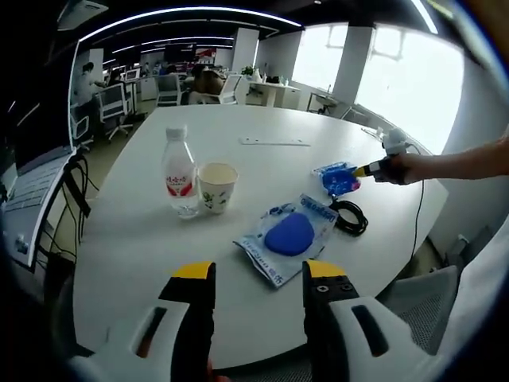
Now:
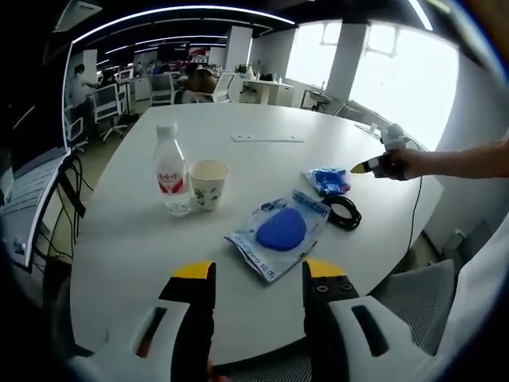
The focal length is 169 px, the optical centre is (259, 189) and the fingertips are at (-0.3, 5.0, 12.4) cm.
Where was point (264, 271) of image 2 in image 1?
[272, 276]
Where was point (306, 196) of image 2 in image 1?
[314, 201]
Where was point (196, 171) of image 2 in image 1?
[204, 174]
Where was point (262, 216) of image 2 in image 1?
[270, 220]
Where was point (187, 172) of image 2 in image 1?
[196, 175]
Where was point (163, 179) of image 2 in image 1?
[172, 182]
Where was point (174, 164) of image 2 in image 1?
[183, 167]
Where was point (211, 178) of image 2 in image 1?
[221, 182]
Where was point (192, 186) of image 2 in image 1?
[201, 189]
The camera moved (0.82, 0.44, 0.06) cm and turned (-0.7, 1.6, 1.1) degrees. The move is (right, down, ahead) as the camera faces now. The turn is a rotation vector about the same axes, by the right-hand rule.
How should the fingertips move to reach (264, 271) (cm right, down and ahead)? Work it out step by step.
Match in image 1: (272, 276)
Lens distortion: small
Corrected for the turn = (272, 276) rotated by (0.7, -1.6, -1.1) degrees = (269, 273)
Shift in x = 269 - 264 = 5 px, too small to triangulate
Estimated depth ~ 23.3 cm
Right of the camera ~ 0.8 cm
Down from the camera ~ 12.3 cm
From the fingertips = (right, down, depth) - fingertips = (0.8, 12.3, 23.3) - (-0.3, 5.0, 12.4) = (1.1, 7.3, 10.9) cm
Between the fingers? no
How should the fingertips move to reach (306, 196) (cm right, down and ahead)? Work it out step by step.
Match in image 1: (314, 201)
Lens distortion: small
Corrected for the turn = (314, 201) rotated by (0.7, -1.6, -1.1) degrees = (309, 198)
Shift in x = 309 - 306 = 3 px, too small to triangulate
Estimated depth ~ 36.5 cm
Right of the camera ~ 10.5 cm
Down from the camera ~ 1.6 cm
From the fingertips = (right, down, depth) - fingertips = (10.5, 1.6, 36.5) - (-0.3, 5.0, 12.4) = (10.8, -3.4, 24.1) cm
Between the fingers? no
